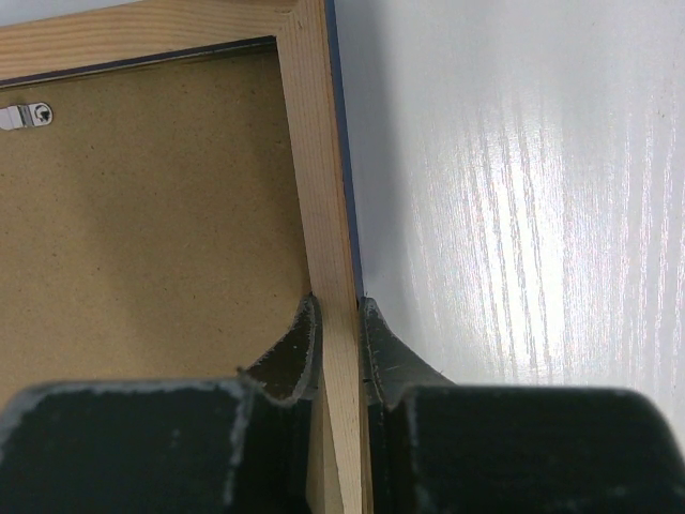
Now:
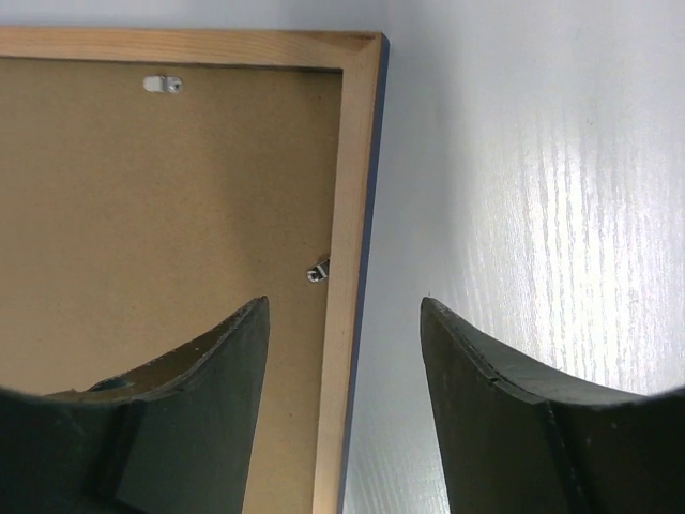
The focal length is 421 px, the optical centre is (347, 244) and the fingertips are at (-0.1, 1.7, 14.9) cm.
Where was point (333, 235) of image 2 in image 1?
[311, 279]
